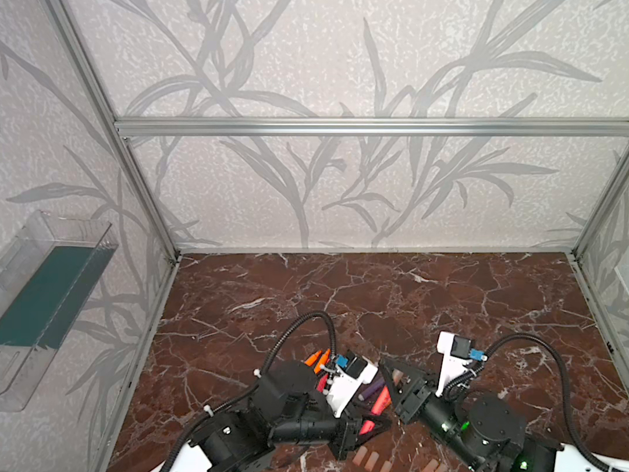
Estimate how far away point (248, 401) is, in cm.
57.1
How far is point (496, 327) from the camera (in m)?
1.071
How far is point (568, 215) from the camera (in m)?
1.197
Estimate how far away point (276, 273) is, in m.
1.194
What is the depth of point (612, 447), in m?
0.887
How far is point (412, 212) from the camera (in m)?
1.191
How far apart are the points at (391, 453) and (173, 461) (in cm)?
48.8
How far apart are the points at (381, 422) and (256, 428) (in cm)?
19.8
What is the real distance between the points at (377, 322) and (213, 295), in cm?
44.2
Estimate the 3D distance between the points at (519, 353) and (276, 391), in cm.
69.5
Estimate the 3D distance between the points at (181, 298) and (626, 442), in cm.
109.7
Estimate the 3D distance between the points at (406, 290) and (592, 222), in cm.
55.0
